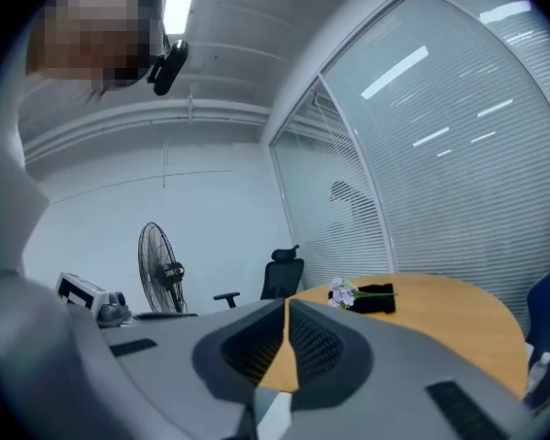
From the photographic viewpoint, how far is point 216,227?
64.18 inches

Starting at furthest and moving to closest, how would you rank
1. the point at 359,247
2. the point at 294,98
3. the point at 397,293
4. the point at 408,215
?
the point at 294,98 → the point at 359,247 → the point at 408,215 → the point at 397,293

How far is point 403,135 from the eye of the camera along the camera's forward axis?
1.819 feet

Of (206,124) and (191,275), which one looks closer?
(191,275)

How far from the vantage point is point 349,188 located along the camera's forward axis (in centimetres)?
94.9

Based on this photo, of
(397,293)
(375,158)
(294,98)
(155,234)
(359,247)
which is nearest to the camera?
(397,293)

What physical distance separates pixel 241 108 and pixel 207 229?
1.550 metres

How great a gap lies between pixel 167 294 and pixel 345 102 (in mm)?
1971

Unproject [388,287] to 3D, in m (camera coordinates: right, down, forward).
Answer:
(0.522, 0.318, 0.523)

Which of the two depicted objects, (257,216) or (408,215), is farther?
(257,216)

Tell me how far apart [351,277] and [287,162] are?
1379mm

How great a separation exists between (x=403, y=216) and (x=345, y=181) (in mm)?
473

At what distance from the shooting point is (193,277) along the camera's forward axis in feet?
4.651

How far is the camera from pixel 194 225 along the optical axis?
5.125 feet

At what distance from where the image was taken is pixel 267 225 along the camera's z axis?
1814mm

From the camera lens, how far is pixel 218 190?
1.748m

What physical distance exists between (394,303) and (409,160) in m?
0.713

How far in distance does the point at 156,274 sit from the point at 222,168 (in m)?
1.442

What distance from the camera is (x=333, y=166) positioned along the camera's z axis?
1.048 metres

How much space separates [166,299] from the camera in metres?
0.915

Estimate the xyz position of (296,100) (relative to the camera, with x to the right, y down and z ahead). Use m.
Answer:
(0.199, -1.236, 1.254)

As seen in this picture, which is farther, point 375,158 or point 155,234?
point 155,234

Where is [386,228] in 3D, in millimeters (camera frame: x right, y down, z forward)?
(659, 49, 723)
